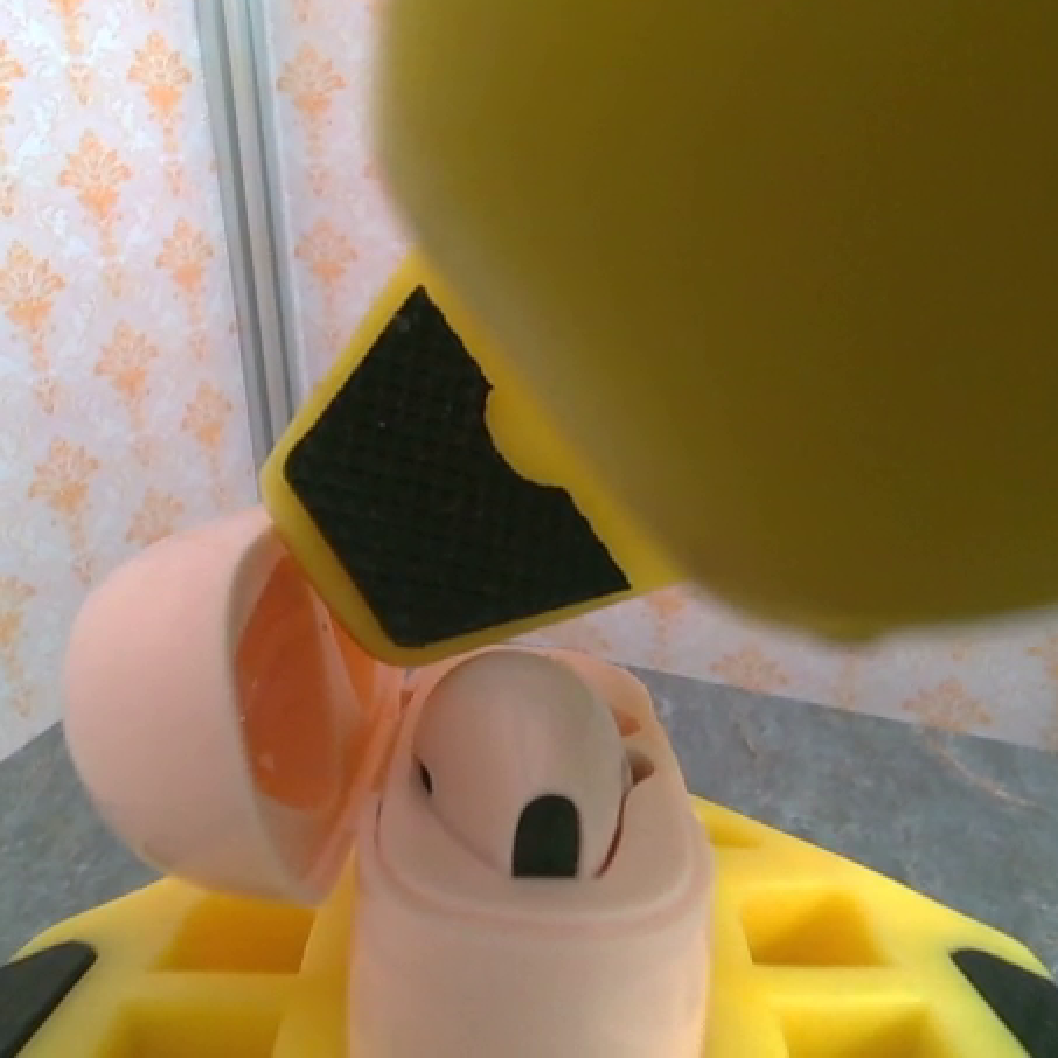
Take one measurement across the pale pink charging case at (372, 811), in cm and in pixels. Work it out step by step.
Real size ≈ 4.0 cm
Edges: (65, 675), (709, 962)
Size in pixels = √((709 - 65)² + (962 - 675)²) = 705 px
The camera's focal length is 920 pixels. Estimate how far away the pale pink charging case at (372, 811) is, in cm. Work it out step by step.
Depth = focal length × real size / size in pixels = 920 × 4.0 / 705 = 5.2 cm
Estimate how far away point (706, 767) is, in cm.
57.2
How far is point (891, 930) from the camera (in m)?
0.062
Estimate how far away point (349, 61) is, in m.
0.659
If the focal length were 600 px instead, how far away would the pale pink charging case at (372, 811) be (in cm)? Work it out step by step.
Depth = focal length × real size / size in pixels = 600 × 4.0 / 705 = 3.4 cm
